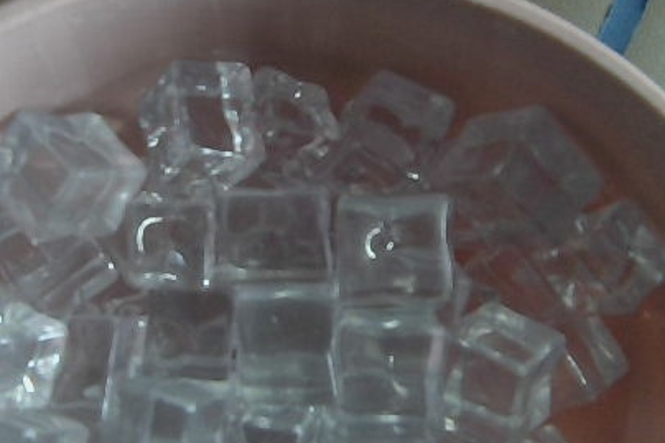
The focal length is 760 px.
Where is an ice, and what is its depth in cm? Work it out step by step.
Location: (60, 173)
Edges: (10, 121), (116, 227)
Apparent size = √((116 - 10)² + (227 - 121)²) = 150 px
True size ≈ 3.1 cm
Depth = focal length × true size / apparent size = 760 × 3.1 / 150 = 15.7 cm
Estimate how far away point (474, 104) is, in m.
0.16
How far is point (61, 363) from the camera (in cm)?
16.2
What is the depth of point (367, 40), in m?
0.15
